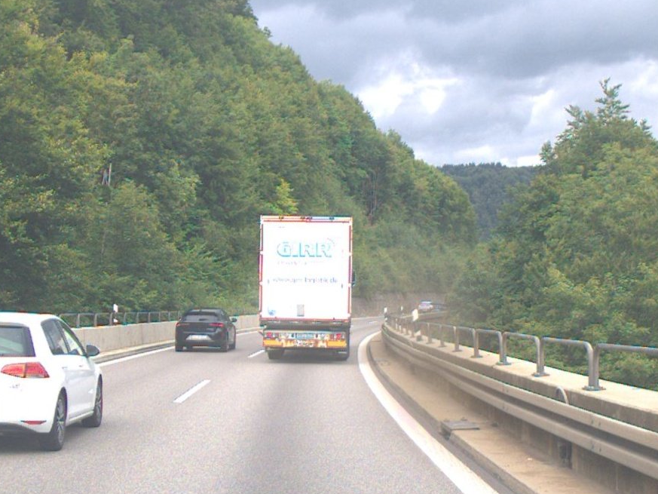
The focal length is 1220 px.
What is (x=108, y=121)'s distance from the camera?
202 ft

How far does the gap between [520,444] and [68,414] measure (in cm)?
490

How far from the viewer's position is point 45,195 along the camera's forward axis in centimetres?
3642

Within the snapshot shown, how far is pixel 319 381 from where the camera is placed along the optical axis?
2539cm

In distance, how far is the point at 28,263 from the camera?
131 ft

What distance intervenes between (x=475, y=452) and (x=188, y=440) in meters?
3.37

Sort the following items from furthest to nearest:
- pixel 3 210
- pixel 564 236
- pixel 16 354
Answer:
pixel 564 236
pixel 3 210
pixel 16 354

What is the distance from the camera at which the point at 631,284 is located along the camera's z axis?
54109 millimetres

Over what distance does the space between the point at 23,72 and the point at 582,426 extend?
107 feet

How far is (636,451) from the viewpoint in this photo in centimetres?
877

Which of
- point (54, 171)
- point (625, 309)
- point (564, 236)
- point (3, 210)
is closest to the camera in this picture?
point (3, 210)

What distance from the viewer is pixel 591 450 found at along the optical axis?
1064 cm

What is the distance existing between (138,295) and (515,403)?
42.8 m

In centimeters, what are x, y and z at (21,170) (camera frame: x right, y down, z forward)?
(-933, -223, 3683)

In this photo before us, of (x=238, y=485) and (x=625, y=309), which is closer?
(x=238, y=485)

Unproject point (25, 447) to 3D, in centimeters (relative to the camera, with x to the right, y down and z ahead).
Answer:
(-291, 183, 1150)

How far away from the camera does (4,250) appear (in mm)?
38478

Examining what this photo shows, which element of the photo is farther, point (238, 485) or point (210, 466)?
point (210, 466)

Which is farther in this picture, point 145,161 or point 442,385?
point 145,161

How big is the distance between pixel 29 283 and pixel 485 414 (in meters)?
25.3

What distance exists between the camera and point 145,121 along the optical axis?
62588 millimetres

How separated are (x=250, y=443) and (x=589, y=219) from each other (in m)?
60.2

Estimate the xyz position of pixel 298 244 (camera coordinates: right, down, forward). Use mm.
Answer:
(-847, -50, 32980)
